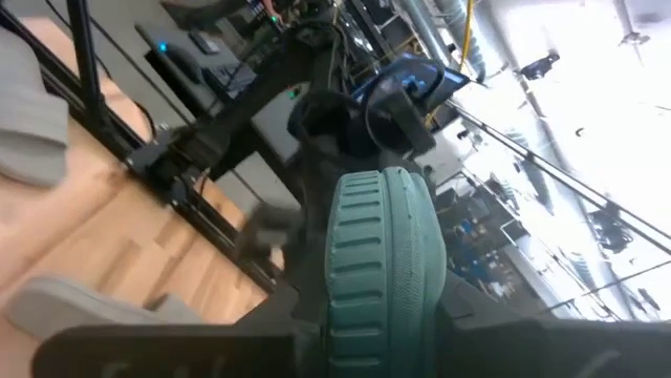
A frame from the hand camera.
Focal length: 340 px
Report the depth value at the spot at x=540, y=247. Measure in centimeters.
489.7 cm.
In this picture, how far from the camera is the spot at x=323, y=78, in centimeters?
45.7 cm.
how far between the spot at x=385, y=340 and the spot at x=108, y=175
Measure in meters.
About 0.661 m apart.
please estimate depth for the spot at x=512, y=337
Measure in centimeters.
4.6 cm, roughly.
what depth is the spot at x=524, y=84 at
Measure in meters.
Maybe 4.428 m.
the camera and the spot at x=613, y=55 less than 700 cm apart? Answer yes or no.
yes
